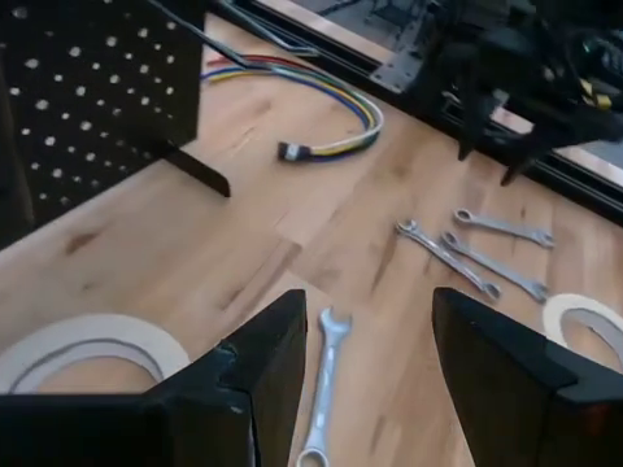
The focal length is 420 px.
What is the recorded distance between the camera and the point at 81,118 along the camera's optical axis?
28.1 cm

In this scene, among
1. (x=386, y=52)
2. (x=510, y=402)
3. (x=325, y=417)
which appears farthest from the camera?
(x=386, y=52)

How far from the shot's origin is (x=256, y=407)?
0.063 meters

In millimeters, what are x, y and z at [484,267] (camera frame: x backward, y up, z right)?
(-414, -35, 174)

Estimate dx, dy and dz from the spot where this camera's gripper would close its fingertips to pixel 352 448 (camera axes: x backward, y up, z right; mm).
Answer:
(-155, -116, 11)

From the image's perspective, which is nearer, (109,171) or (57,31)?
(57,31)

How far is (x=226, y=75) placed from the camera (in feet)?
1.747

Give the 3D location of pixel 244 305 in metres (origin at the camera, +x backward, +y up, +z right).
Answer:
(-0.316, -0.054, -0.049)

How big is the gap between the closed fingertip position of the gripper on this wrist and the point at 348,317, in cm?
22.8

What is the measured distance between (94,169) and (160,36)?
4.21 inches

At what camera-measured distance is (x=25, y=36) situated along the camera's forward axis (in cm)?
22.2

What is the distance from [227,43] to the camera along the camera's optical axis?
0.594 meters

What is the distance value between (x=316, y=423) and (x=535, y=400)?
229mm

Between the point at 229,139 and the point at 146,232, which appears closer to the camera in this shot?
the point at 146,232

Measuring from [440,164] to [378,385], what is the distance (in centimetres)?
32.2

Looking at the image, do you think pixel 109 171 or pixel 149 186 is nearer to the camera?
pixel 109 171

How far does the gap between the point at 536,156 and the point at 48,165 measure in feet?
1.292

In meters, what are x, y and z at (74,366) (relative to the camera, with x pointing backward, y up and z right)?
(-0.257, -0.080, -0.142)

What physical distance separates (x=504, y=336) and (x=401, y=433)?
235 mm

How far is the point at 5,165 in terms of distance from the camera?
5.82 inches

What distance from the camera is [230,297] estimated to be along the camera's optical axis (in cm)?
31.7

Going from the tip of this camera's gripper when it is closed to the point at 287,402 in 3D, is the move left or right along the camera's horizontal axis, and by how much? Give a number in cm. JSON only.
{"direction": "left", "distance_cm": 2.0}

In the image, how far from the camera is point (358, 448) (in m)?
0.264

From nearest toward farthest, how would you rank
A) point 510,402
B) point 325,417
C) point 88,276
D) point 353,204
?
point 510,402, point 325,417, point 88,276, point 353,204

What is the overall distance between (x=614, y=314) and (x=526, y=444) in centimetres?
41.5

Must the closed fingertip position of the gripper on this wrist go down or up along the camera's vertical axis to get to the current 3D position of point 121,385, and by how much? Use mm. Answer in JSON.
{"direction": "down", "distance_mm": 71}

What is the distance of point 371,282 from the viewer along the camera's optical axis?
1.192 feet
